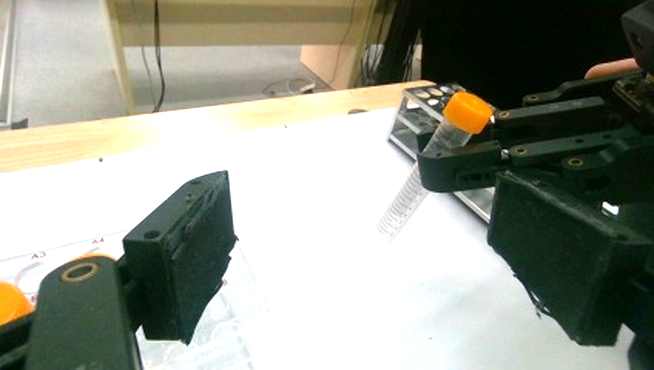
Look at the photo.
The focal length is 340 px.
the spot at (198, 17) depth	1.329 m
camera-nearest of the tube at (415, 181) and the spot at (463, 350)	The tube at (415, 181)
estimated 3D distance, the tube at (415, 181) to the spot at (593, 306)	0.125 m
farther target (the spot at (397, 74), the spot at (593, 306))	The spot at (397, 74)
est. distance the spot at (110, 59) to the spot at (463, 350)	2.301 m
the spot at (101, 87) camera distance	1.683 m
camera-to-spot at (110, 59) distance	1.908 m
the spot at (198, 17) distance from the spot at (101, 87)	0.744 m
